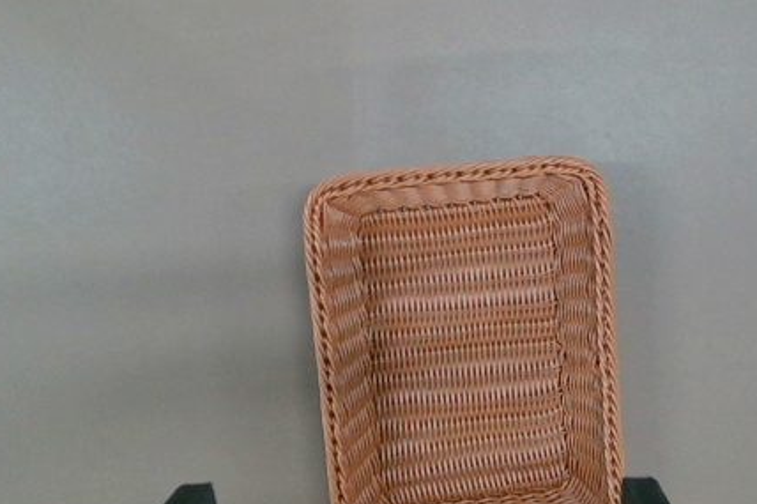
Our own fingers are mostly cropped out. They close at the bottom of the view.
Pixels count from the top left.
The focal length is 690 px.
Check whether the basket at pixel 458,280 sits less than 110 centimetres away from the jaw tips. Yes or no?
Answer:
yes
